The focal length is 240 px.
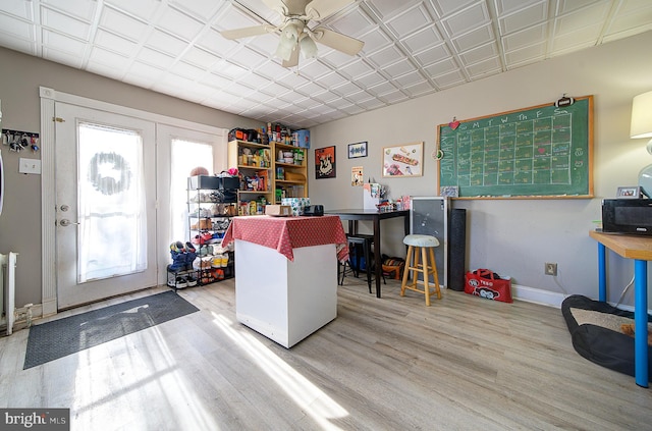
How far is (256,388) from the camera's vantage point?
4.65 ft

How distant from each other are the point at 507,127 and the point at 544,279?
1724 millimetres

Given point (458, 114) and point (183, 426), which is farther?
point (458, 114)

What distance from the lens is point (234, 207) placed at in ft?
11.9

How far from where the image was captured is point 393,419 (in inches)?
47.4

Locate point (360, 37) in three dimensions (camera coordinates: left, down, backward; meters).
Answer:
(-0.30, -1.58, -2.09)

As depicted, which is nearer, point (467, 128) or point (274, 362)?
point (274, 362)

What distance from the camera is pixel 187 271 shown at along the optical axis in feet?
10.8

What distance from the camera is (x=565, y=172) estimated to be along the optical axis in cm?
242

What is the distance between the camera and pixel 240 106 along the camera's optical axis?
3574 millimetres

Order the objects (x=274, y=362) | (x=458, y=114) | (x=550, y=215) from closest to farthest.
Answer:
(x=274, y=362) < (x=550, y=215) < (x=458, y=114)

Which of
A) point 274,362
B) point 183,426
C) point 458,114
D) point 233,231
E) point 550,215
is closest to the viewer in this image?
point 183,426

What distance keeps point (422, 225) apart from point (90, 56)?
13.4ft

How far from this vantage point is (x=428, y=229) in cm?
313

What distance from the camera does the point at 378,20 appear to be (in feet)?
6.21

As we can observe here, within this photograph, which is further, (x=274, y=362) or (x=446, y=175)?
(x=446, y=175)

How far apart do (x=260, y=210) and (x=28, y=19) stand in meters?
2.88

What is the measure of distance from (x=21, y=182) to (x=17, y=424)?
2239 mm

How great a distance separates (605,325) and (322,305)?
2.14 metres

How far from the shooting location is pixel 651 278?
2.09 metres

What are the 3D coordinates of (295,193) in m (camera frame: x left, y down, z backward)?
(0.62, -0.46, -4.86)

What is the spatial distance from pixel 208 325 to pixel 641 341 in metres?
3.01

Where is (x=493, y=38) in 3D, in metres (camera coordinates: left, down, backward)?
(-1.49, -1.58, -2.10)
